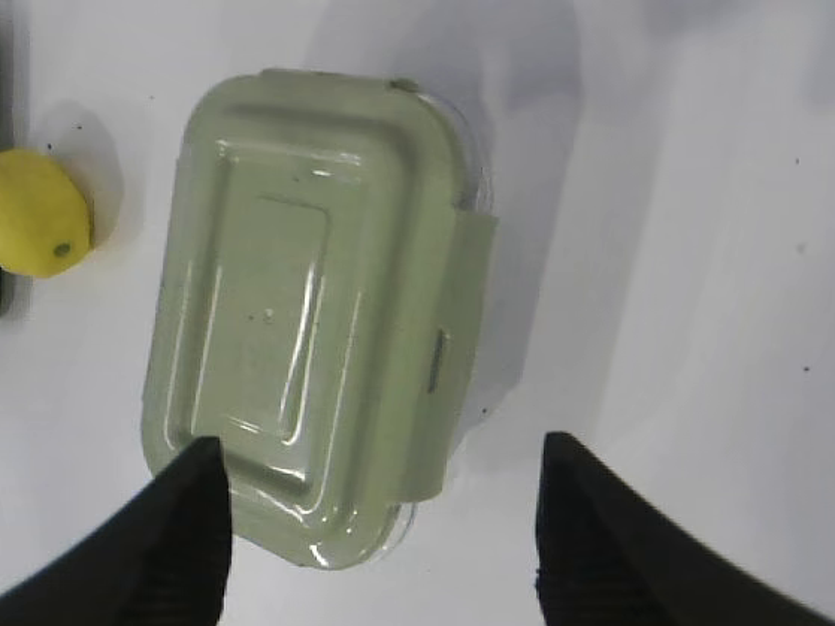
After spinning the image a half circle, would the lemon lie left or right of centre? Answer in JSON.
Answer:
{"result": "right"}
If the gripper and the lemon were listed in the camera's left-to-right order, would the lemon come first? Answer in JSON.
Answer:
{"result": "yes"}
